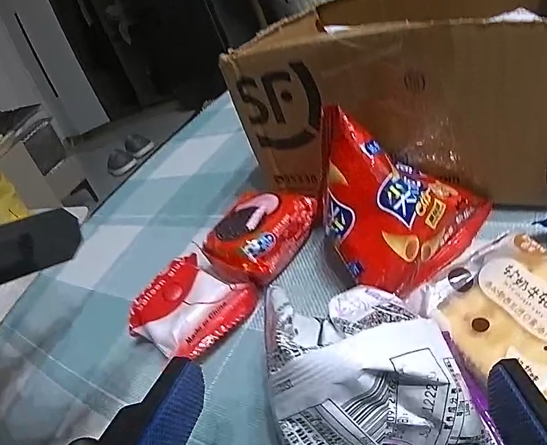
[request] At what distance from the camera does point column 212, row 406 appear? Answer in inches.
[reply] In camera coordinates, point column 212, row 406 has a depth of 7.7 inches.
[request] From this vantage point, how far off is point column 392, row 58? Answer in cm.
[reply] Looking through the camera, point column 392, row 58 is about 19.4 centimeters away.
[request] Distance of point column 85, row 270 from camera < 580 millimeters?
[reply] yes
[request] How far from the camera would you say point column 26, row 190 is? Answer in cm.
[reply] The depth of point column 26, row 190 is 131.3 centimeters.
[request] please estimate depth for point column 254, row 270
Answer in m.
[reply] Seen from the camera, point column 254, row 270 lies at a depth of 0.235 meters.
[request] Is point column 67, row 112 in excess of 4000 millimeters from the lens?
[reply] no
